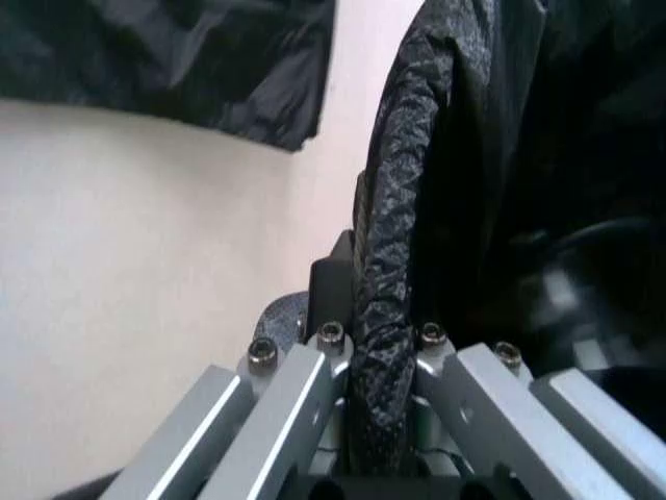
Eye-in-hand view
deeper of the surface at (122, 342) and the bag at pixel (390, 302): surface at (122, 342)
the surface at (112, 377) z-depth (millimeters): 389
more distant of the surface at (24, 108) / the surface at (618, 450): surface at (24, 108)
